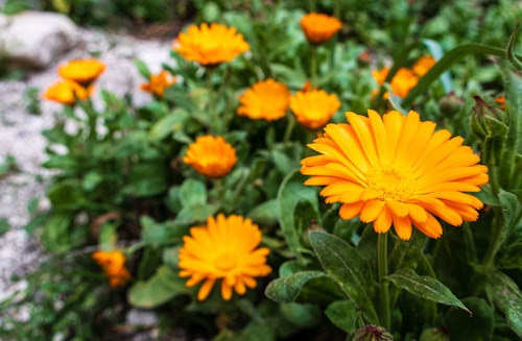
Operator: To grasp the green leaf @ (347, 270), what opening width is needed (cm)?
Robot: 1.3 cm
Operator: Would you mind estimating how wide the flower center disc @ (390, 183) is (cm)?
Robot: 1.6 cm
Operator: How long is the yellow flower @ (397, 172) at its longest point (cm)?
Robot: 5.8 cm
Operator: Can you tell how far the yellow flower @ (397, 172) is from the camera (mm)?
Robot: 281 mm
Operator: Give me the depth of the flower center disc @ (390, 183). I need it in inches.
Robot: 10.8 in
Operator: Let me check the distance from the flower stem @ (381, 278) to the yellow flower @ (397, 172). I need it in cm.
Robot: 4.0 cm
